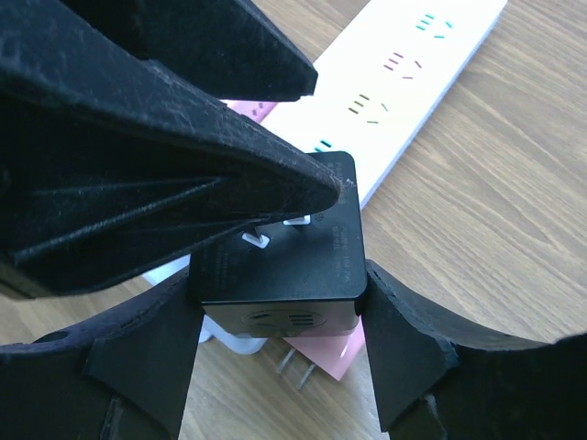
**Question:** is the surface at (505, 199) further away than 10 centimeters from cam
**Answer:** yes

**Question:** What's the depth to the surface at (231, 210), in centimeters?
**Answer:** 10.1 centimeters

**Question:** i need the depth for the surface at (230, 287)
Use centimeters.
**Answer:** 12.0 centimeters

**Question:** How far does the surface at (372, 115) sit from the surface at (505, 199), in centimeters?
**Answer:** 10.1 centimeters

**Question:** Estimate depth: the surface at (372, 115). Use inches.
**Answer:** 8.6 inches

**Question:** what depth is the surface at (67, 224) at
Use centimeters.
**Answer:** 7.5 centimeters

